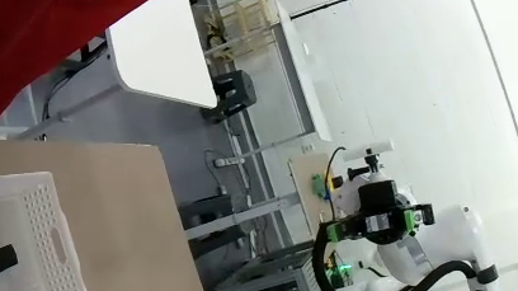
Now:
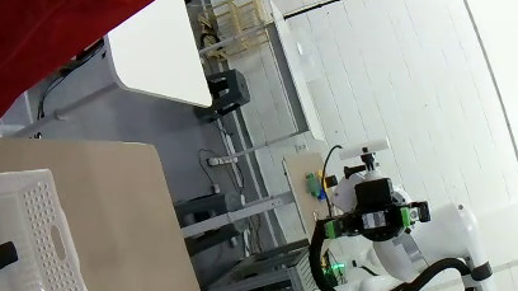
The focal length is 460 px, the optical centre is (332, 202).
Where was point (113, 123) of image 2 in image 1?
[119, 125]
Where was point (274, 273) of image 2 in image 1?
[281, 275]
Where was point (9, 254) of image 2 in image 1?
[9, 257]
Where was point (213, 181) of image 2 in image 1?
[220, 182]
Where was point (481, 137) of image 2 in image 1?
[488, 138]
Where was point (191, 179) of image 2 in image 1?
[197, 181]
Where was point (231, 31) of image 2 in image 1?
[238, 31]
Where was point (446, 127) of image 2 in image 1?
[453, 128]
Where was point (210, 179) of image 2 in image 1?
[216, 180]
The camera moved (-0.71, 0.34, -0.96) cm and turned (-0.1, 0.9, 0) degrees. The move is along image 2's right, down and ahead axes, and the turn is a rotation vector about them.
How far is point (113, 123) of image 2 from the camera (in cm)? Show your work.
Same point in image 1: (119, 125)
Lens distortion: too large to triangulate
Estimated depth ≈ 254.7 cm
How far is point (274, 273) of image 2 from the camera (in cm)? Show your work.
Same point in image 1: (281, 275)
Lens distortion: small
Without the rotation = (281, 275) rotated by (0.1, -0.9, 0) degrees = (274, 274)
Shift in y = 274 - 273 = 1 px, too small to triangulate
Estimated depth ≈ 272.6 cm
